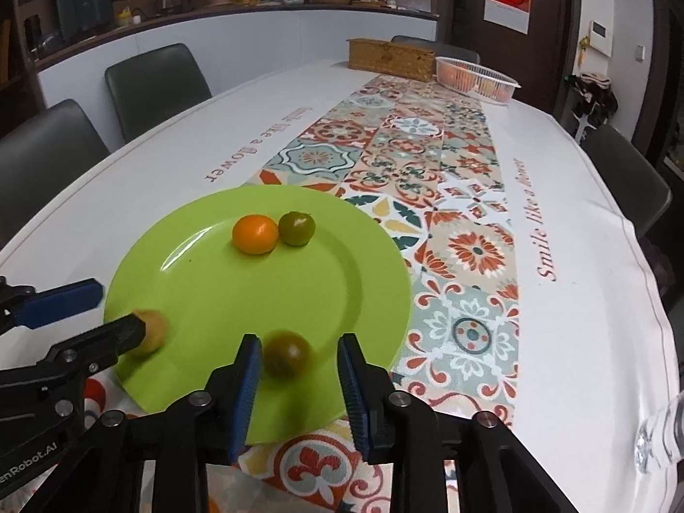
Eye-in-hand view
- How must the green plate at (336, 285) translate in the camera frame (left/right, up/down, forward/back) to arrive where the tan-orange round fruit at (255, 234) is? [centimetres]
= 5.9 left / 3.6 up / 0.9 forward
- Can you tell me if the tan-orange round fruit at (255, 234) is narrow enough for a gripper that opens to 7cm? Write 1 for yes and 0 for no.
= 1
